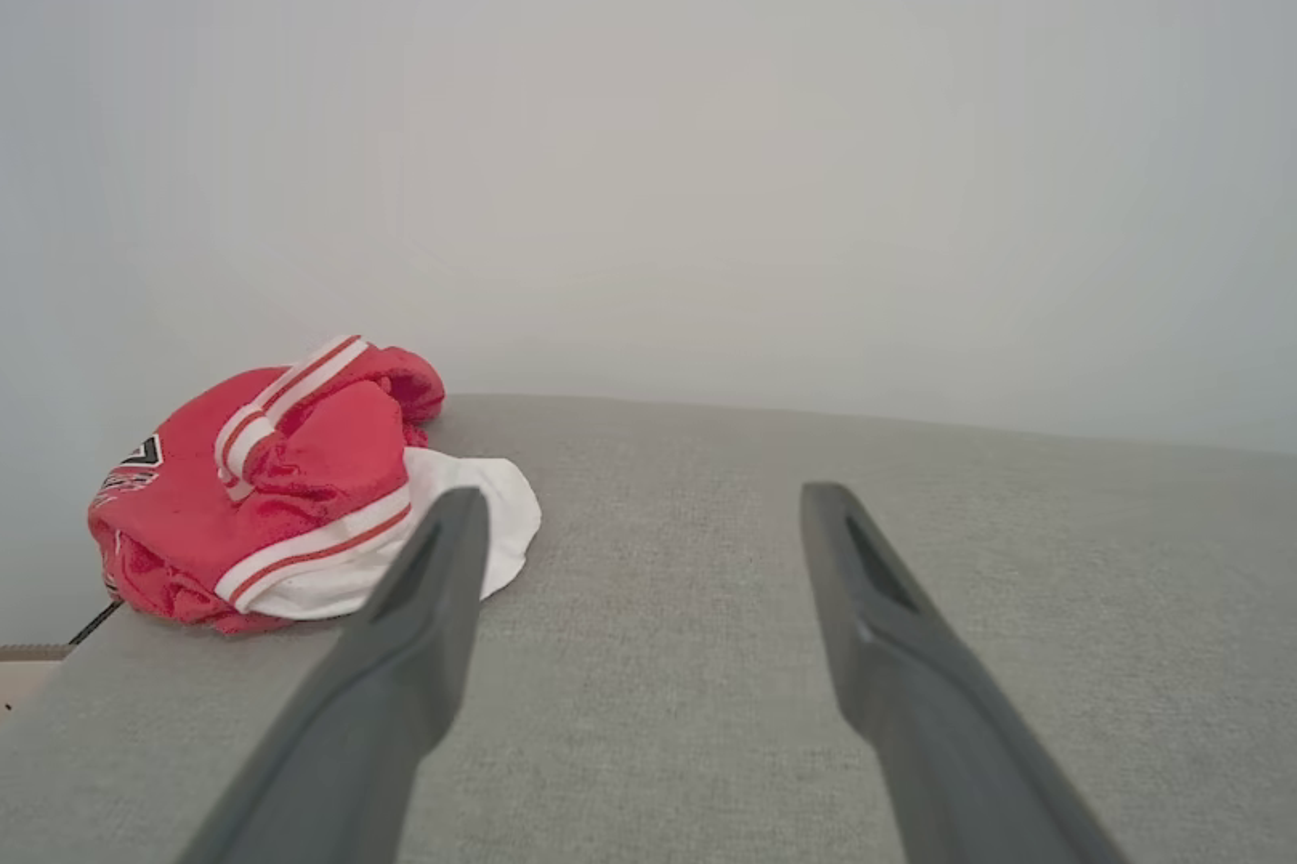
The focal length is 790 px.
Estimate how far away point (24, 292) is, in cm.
69.4
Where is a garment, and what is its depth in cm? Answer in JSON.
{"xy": [255, 513], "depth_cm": 32.4}
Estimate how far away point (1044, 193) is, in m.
0.580
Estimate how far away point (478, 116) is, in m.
0.586
